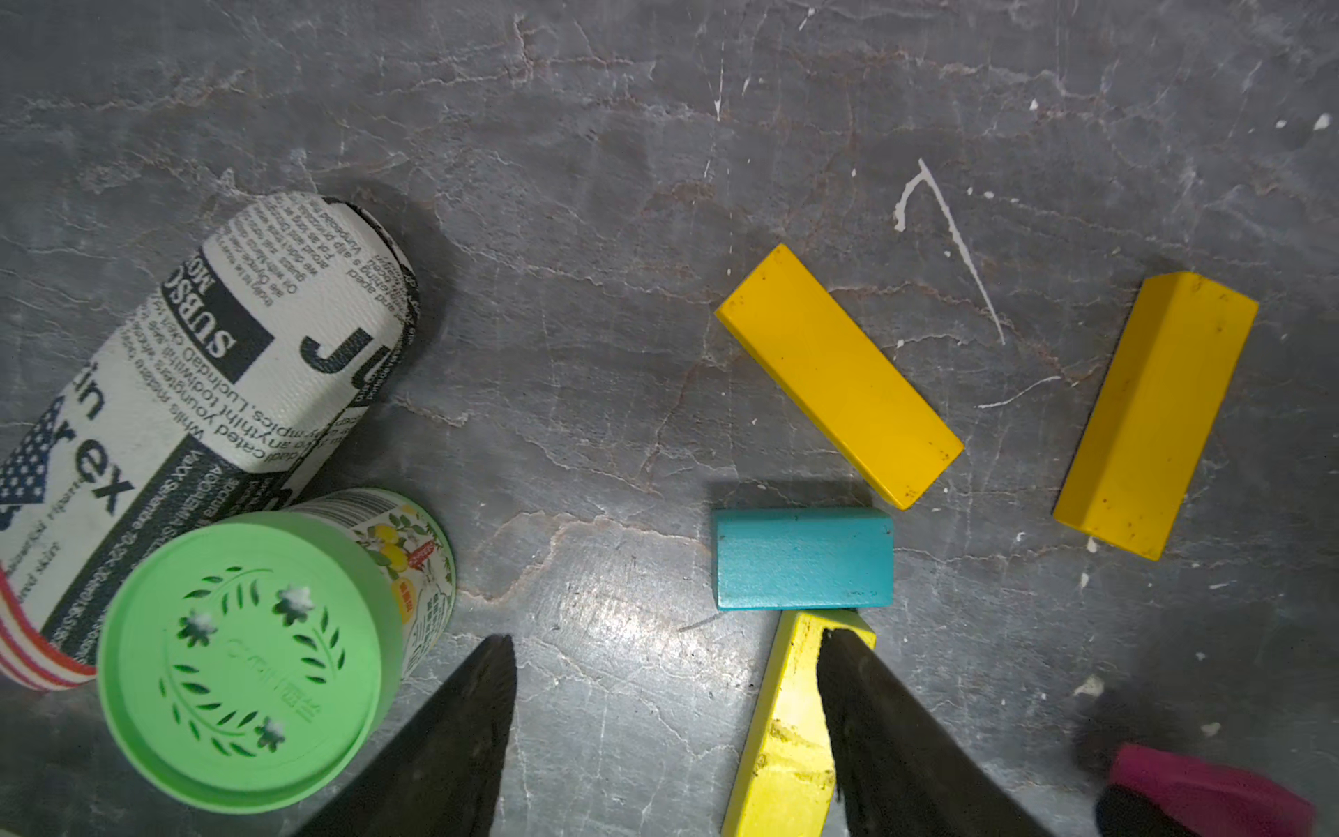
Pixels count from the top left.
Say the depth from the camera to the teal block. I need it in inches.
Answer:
approximately 6 inches
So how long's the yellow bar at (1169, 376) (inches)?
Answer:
approximately 4 inches
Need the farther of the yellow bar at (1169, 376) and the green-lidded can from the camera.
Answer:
the yellow bar
